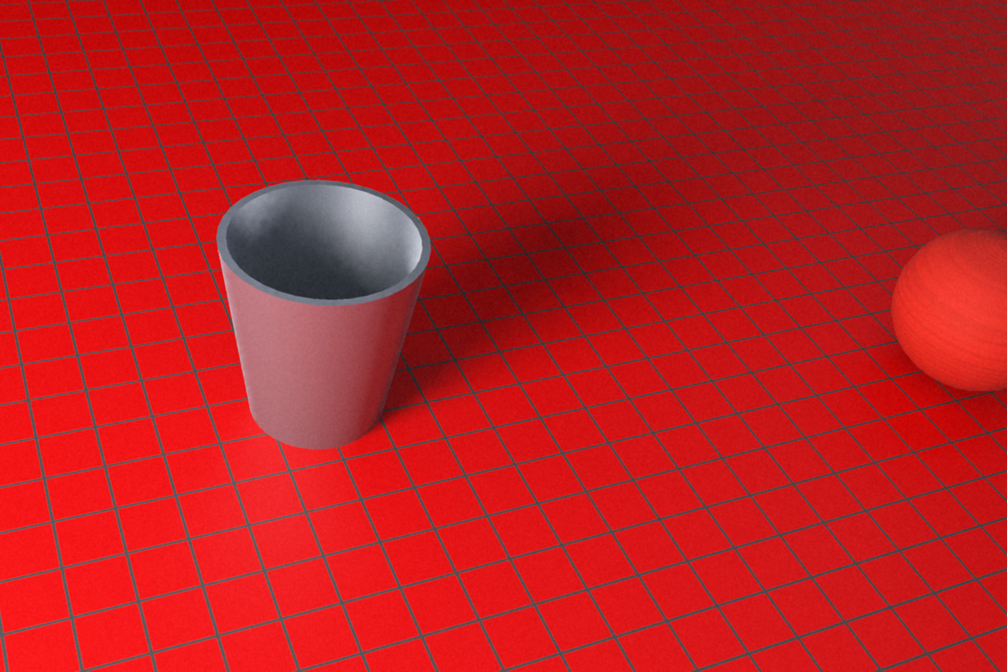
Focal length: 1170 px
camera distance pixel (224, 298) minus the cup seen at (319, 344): 99 millimeters
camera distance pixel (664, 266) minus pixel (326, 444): 119 millimeters
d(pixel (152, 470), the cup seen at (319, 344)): 79 millimeters
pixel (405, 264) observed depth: 415 millimeters
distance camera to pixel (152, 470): 405 millimeters
